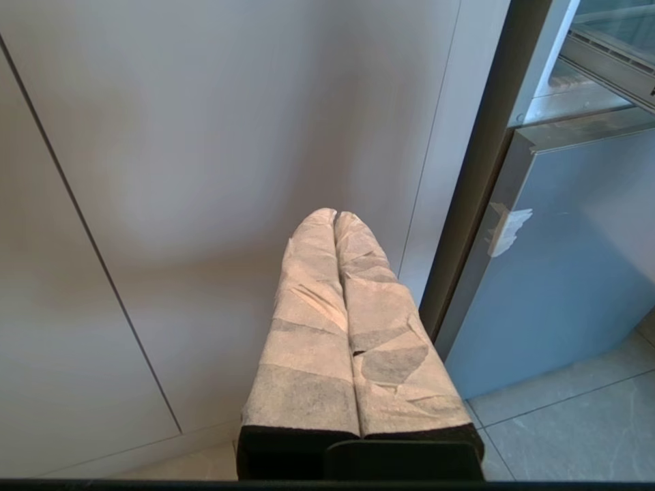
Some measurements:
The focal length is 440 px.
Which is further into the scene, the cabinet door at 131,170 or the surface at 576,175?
surface at 576,175
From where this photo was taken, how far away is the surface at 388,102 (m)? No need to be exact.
0.56
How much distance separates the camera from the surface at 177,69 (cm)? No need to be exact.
44
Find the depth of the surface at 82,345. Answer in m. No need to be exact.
0.66
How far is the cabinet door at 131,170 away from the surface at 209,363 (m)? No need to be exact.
0.44
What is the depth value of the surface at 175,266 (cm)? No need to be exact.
62
